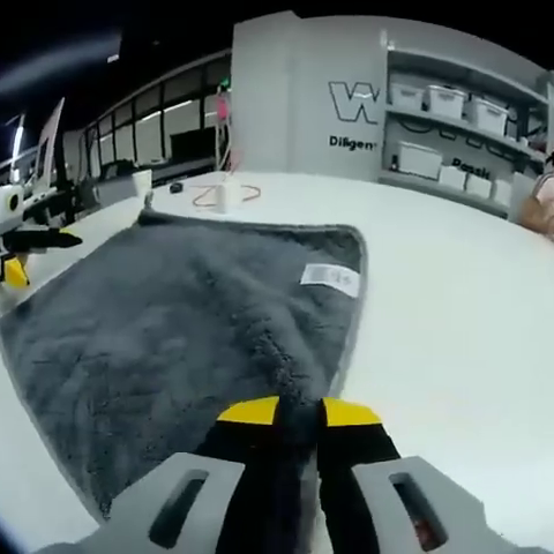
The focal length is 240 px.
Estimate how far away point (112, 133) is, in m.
3.344
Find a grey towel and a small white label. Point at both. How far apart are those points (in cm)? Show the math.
Grey towel: pixel (188, 317), depth ≈ 17.7 cm
Small white label: pixel (339, 277), depth ≈ 21.1 cm
Difference across the image ≈ 12.6 cm
Depth difference = 21.1 - 17.7 = 3.4 cm
Straight-line distance = √(difference across the image² + depth difference²) = √(12.6² + 3.4²) = 13.1 cm
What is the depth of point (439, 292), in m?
0.232
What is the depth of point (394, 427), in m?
0.116
